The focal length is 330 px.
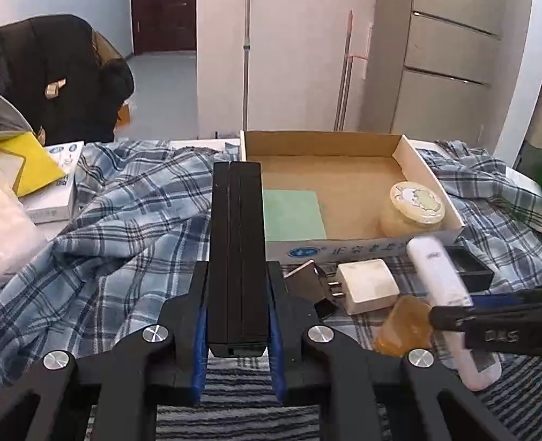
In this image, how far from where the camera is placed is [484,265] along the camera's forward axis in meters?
0.289

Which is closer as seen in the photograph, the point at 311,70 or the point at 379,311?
the point at 379,311

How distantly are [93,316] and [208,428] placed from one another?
136 mm

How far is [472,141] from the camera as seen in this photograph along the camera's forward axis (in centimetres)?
146.1

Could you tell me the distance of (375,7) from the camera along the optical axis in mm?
1424

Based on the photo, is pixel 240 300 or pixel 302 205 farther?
pixel 302 205

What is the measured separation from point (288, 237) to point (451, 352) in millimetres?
196

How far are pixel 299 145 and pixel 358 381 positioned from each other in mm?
399

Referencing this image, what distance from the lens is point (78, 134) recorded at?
4.049 feet

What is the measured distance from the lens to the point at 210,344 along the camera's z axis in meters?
0.088

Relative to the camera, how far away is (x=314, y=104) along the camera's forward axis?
178.2 centimetres

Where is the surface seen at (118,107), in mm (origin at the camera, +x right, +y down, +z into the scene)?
(-705, -516, 1346)

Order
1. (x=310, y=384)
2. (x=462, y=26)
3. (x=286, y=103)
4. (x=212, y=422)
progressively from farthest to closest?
(x=286, y=103) → (x=462, y=26) → (x=212, y=422) → (x=310, y=384)

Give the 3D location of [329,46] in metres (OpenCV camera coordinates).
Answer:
(0.336, -0.914, 1.572)

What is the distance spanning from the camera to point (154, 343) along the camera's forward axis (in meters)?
0.074

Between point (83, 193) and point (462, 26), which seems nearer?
point (83, 193)

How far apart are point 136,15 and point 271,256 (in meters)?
4.458

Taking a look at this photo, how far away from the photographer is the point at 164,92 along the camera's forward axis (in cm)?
266.8

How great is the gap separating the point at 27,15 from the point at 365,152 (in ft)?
7.841

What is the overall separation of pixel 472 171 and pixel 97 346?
1.746 ft

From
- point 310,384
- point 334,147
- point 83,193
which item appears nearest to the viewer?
point 310,384

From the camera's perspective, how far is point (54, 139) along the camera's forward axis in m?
1.210

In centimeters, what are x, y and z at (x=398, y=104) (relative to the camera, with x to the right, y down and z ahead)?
(57.7, -49.8, 132.7)
